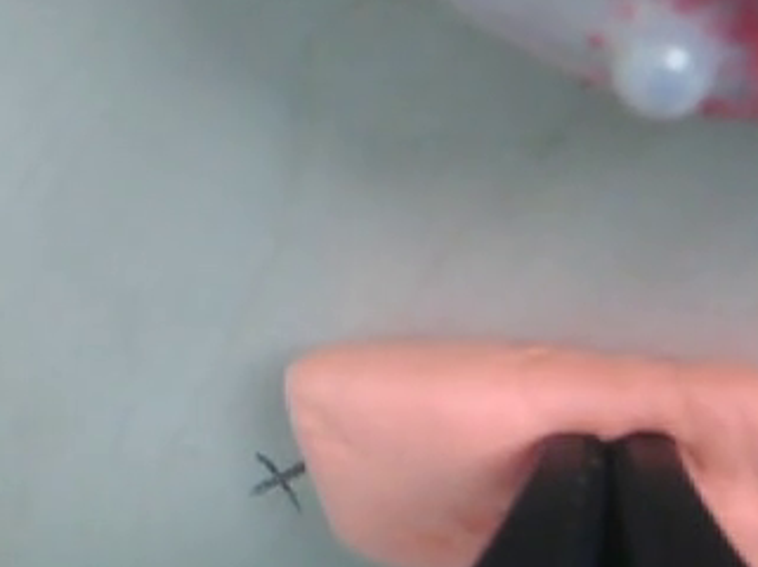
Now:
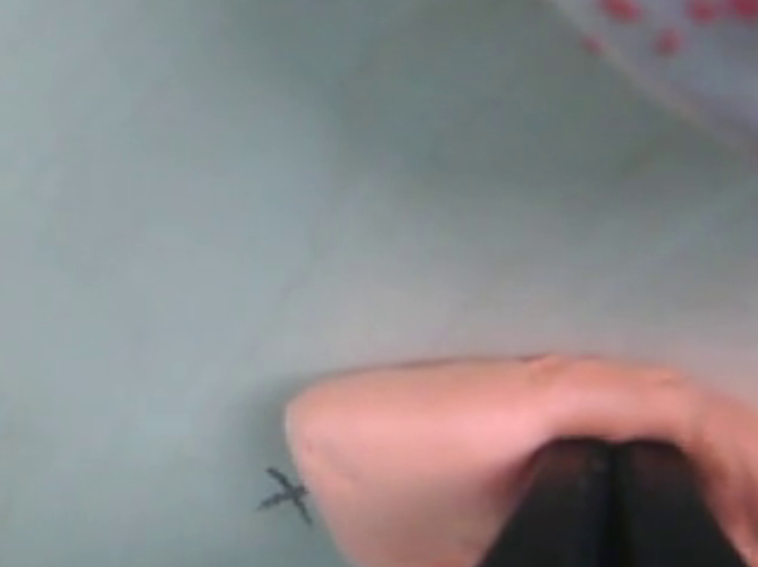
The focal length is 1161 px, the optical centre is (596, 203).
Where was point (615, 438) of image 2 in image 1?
moved
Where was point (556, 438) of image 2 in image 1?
moved
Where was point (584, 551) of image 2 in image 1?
on the gripper
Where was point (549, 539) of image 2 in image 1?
on the gripper
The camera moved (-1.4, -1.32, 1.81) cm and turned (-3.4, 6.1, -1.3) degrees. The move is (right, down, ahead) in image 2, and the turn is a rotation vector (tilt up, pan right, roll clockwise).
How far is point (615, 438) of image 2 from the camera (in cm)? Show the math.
Same point in image 1: it moved, so can't triangulate
Depth ≈ 11.1 cm
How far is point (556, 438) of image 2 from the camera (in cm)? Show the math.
Same point in image 1: it moved, so can't triangulate
Depth ≈ 11.0 cm
